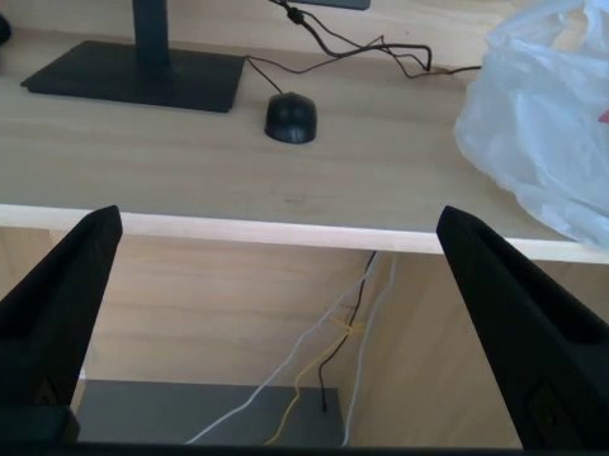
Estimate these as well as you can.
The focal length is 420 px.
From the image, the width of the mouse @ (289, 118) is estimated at 4.9 cm.
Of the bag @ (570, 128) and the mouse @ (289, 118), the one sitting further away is the mouse.
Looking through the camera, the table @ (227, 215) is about 27.0 cm away.
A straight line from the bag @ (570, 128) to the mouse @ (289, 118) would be 21.6 cm long.
